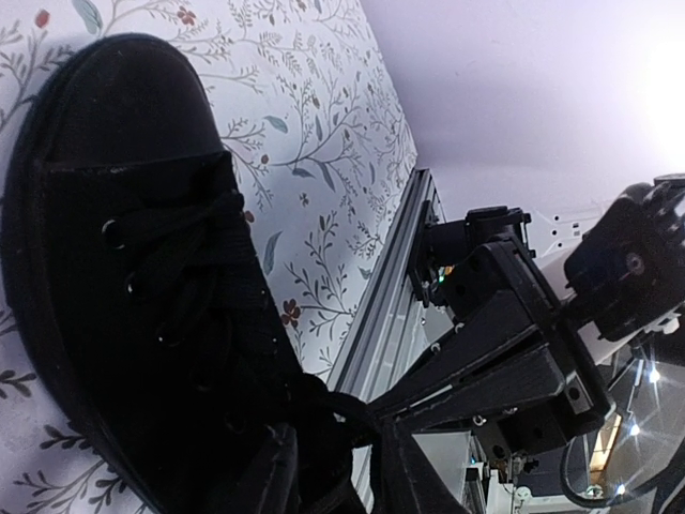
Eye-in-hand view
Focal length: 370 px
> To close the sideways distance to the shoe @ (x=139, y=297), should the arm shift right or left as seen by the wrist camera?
left
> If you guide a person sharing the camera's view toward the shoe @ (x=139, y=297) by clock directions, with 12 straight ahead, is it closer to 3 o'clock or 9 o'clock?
9 o'clock
